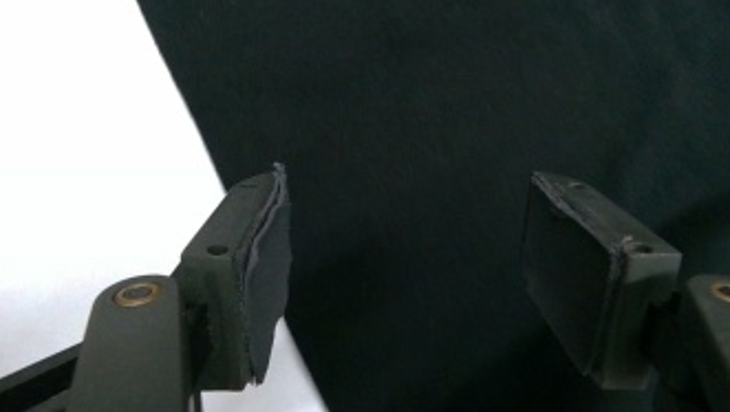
As seen in the photo, which lies farther from the camera: the point at (594, 353) or the point at (451, 76)? Answer in a sentence. -> Measured from the camera, the farther of the point at (594, 353) and the point at (451, 76) is the point at (451, 76).
Along the viewing direction, how far away is the cloth at (528, 78)? No need to be exact. Answer in a sentence. -> From the lens, the cloth at (528, 78) is about 17 centimetres away.
Compute the depth of the point at (78, 194) in camera coordinates. No need to be exact. Answer in a sentence. -> The range from the camera to the point at (78, 194) is 13 centimetres.
Estimate how far from the lens the point at (360, 384) is. No need to be exact. Answer in a sentence. -> Along the camera's viewing axis, the point at (360, 384) is 14 centimetres out.
need distance the cloth at (528, 78) to the point at (219, 84)
No need to be exact. Answer in a sentence. -> The direct distance between the cloth at (528, 78) and the point at (219, 84) works out to 10 centimetres.
For this image, determine the depth of the point at (301, 283). No need to be exact. Answer in a sentence. -> In camera coordinates, the point at (301, 283) has a depth of 14 centimetres.
